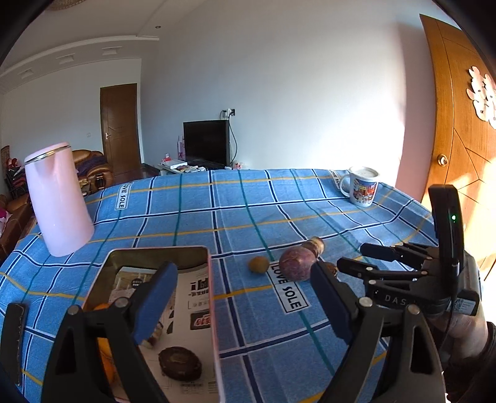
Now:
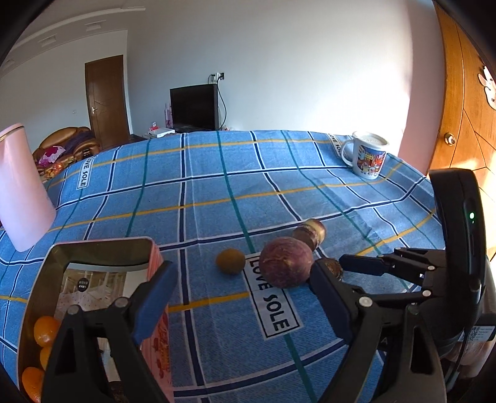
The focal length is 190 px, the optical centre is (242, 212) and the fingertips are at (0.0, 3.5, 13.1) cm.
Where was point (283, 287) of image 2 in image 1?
[296, 281]
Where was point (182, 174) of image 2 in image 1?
[212, 204]
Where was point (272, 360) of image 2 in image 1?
[291, 327]
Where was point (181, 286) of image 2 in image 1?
[223, 282]
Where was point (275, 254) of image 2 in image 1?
[290, 256]
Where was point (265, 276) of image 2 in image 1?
[284, 274]
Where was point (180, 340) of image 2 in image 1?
[226, 317]
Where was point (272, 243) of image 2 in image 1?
[287, 250]
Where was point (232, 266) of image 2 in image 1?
[260, 269]
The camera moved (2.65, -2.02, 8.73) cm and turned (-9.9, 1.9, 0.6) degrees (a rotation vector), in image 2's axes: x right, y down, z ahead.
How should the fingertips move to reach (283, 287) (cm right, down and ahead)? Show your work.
In image 1: (296, 281)
Lens distortion: small
Without the rotation = (296, 281) rotated by (9.9, -1.9, -0.6) degrees = (287, 245)
Shift in y = 245 - 287 = -42 px
Pixels from centre = 245 - 212 = 33 px
Depth = (focal length * move down - pixels from centre * move ahead) / shift = (190 * (-2.02) - 33 * 8.73) / (-42) = (-383.8 - 288.09) / (-42) = -671.89 / (-42) = 16.0 cm
Right of the camera: about 3.7 cm
Down from the camera: about 6.8 cm
Offset = (right, down, depth) - fingertips = (3.7, 6.8, 16.0) - (0.0, 3.5, 13.1) = (3.7, 3.3, 2.9) cm
Would the fingertips close on that exact spot? no
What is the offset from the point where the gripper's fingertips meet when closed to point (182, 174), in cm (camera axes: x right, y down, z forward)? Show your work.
In image 1: (212, 204)
Lens distortion: too large to triangulate
Estimated depth: about 33.5 cm
Right of the camera: about -11.1 cm
Down from the camera: about -7.0 cm
Offset = (right, down, depth) - fingertips = (-11.1, -7.0, 33.5) - (0.0, 3.5, 13.1) = (-11.1, -10.5, 20.4) cm
Would the fingertips close on that exact spot? no
